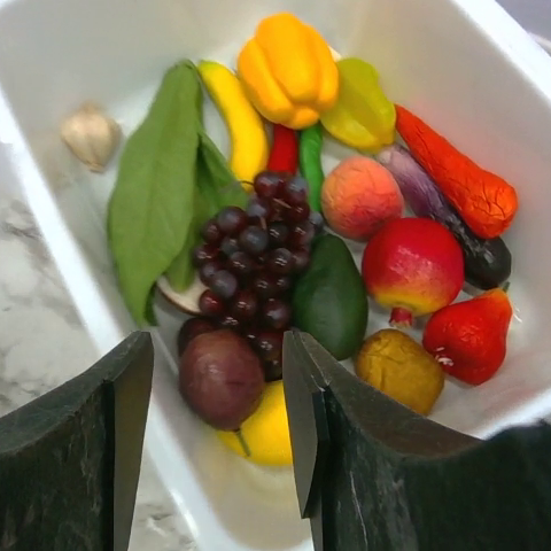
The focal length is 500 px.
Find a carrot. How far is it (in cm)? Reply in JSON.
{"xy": [482, 195], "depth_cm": 35.0}
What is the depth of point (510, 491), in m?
0.035
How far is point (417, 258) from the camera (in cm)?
34.8
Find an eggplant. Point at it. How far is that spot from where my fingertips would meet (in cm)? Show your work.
Where the fingertips would meet: pixel (218, 340), depth: about 14.9 cm
Eggplant: pixel (486, 251), depth: about 37.3 cm
Ahead = object depth - fingertip depth = 37.3 - 14.9 = 22.4 cm
Right of the fingertips: about 19.1 cm
Down from the fingertips: about -3.9 cm
Total distance = sqrt(ahead^2 + right^2 + down^2) = sqrt(22.4^2 + 19.1^2 + (-3.9)^2) = 29.7 cm
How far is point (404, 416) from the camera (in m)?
0.084
